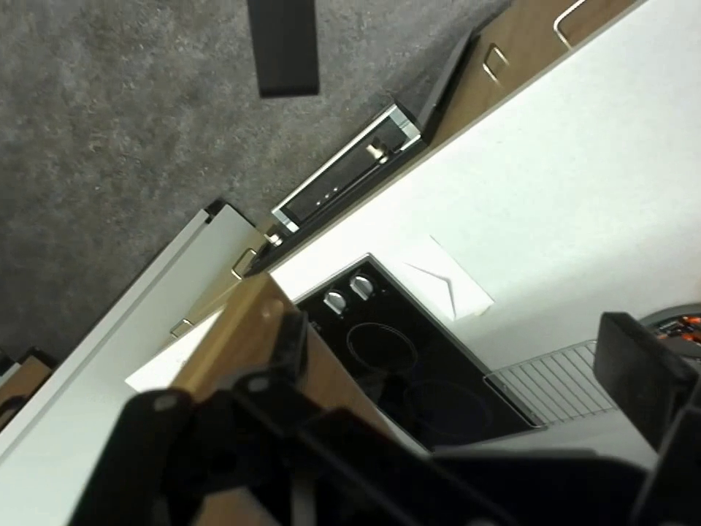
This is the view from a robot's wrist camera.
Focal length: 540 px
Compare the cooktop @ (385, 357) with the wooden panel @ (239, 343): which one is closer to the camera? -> The wooden panel.
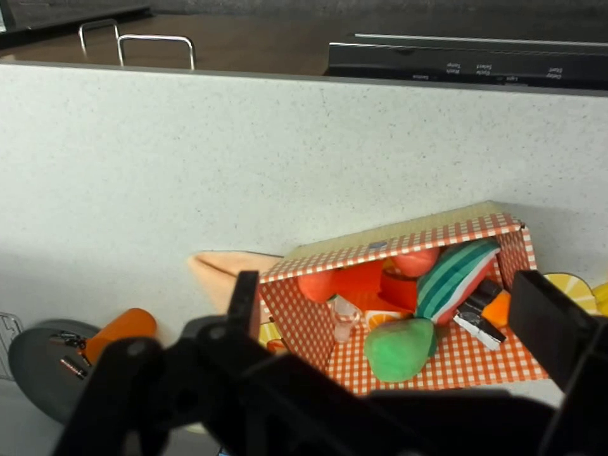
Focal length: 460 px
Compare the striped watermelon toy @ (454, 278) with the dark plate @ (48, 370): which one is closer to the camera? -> The striped watermelon toy.
